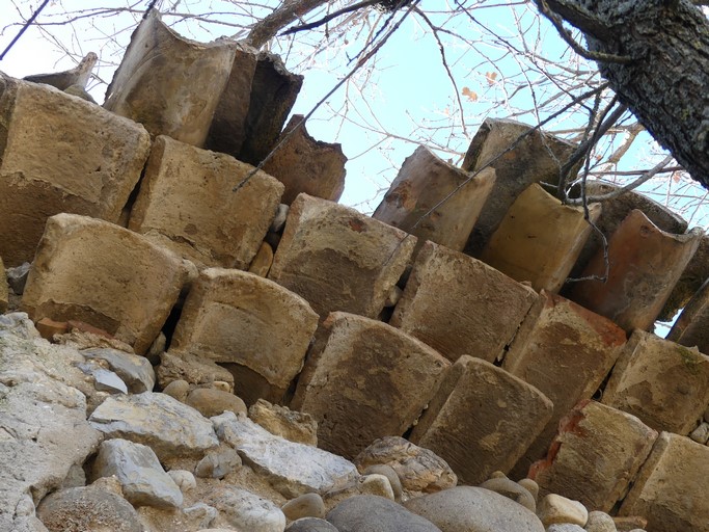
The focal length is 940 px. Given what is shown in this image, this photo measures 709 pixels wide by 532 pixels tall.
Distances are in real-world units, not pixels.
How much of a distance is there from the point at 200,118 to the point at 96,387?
1.36 metres

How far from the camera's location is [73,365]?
298 cm

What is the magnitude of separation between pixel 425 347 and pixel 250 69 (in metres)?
1.37

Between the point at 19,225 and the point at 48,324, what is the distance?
1.67 ft

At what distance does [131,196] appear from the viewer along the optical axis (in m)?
3.74

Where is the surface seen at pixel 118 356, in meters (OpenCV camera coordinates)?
(-0.80, 0.31, 3.20)

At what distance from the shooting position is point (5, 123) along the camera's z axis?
3.41 metres

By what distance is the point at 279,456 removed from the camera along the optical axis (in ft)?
10.1

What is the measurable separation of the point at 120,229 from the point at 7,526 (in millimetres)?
1531

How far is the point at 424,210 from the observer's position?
4133 millimetres

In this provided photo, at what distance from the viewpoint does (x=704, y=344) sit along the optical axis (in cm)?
451

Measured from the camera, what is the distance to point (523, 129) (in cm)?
415

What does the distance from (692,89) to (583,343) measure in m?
2.43

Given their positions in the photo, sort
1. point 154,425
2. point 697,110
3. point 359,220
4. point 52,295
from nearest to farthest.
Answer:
point 697,110 < point 154,425 < point 52,295 < point 359,220

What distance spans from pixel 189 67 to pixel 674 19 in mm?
2229

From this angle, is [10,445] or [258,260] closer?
[10,445]

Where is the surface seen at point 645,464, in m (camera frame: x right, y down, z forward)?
(1.27, 0.87, 4.11)

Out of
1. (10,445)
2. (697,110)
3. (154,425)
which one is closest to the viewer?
(697,110)

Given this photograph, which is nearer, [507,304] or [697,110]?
[697,110]

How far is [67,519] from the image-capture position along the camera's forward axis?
7.20 feet

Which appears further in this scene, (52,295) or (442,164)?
(442,164)

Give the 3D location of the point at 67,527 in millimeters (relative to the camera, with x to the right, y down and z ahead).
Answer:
(-662, 603, 2176)

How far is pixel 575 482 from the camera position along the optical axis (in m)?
4.05
